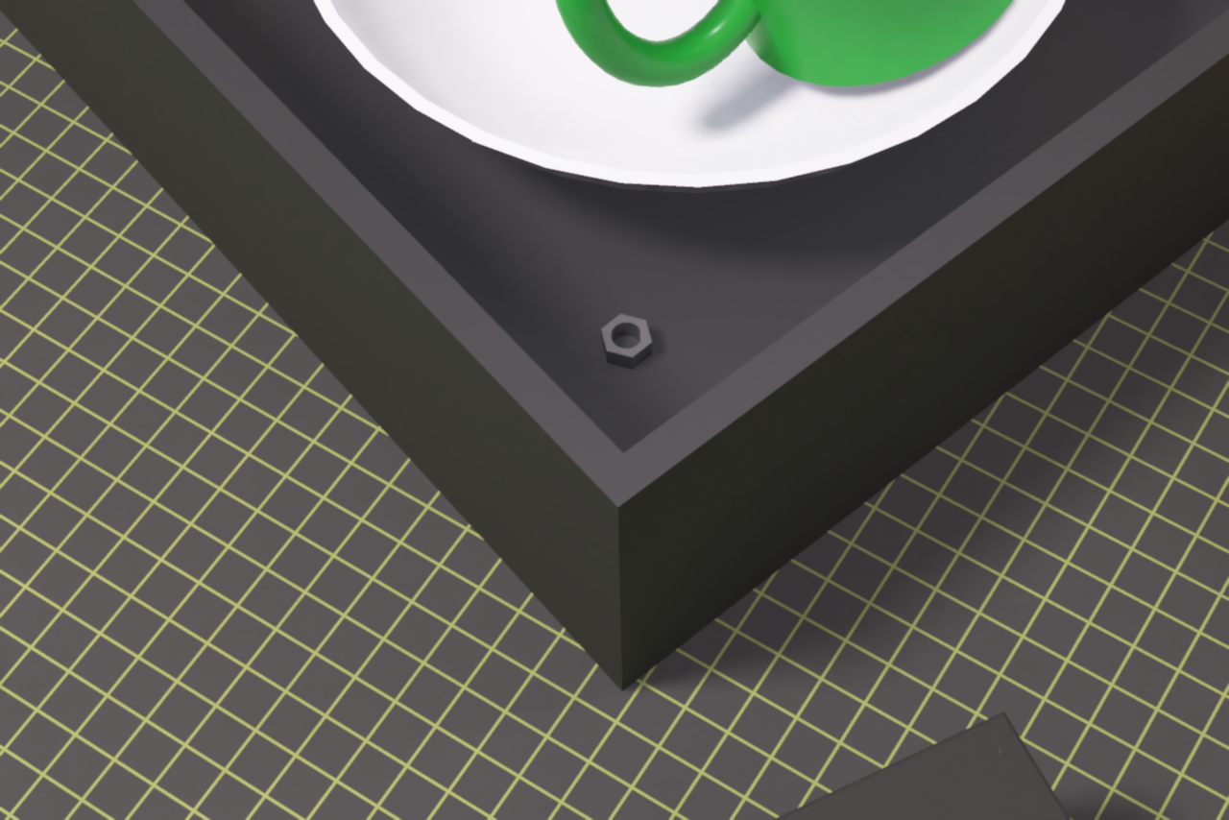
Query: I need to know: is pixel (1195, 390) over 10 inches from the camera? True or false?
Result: true
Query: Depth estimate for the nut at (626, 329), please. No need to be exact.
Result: 18 inches
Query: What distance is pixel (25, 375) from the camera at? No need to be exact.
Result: 19 inches
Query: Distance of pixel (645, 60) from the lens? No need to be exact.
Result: 18 inches
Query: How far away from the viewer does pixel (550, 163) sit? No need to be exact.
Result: 17 inches
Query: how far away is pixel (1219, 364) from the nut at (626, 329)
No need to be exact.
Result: 5 inches
